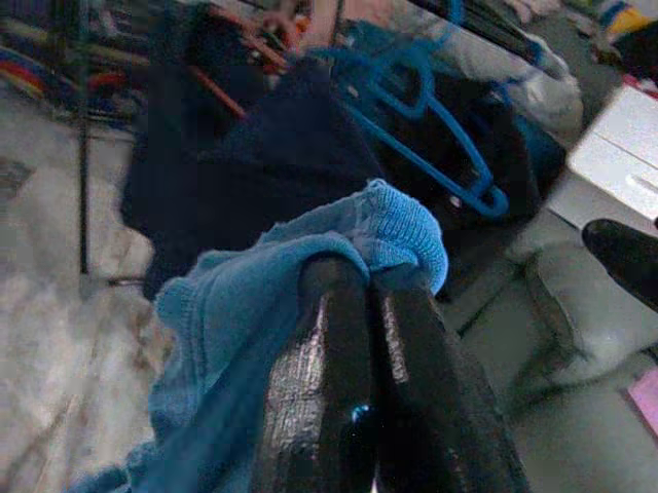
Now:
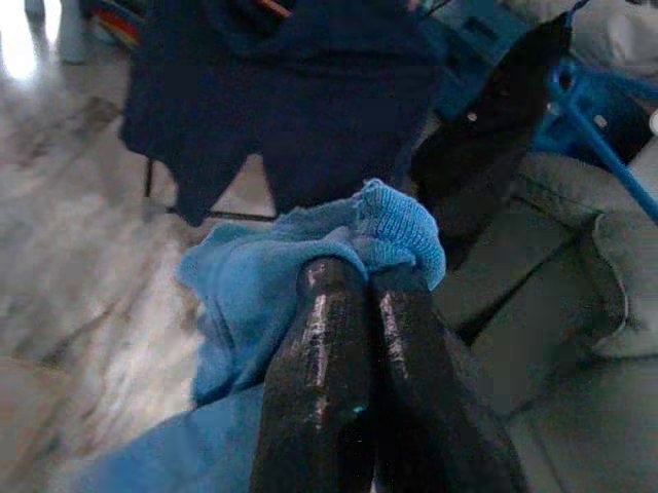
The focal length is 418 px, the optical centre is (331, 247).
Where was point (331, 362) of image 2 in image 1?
on the gripper
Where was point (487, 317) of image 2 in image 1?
hidden
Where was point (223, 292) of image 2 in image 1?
moved
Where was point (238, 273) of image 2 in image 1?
moved
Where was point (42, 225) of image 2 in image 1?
out of view
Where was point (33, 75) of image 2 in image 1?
out of view
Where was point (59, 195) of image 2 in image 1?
out of view
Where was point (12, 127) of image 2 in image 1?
out of view
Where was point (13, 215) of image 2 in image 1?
out of view
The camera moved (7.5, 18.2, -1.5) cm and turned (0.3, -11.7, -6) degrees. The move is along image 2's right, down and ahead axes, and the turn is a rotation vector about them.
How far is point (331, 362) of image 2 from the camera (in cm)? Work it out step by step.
In image 1: it moves with the camera, so can't triangulate
Depth by eye ≈ 6.0 cm
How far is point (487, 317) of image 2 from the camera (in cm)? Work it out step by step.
In image 1: hidden, so can't triangulate
Depth by eye ≈ 94.6 cm
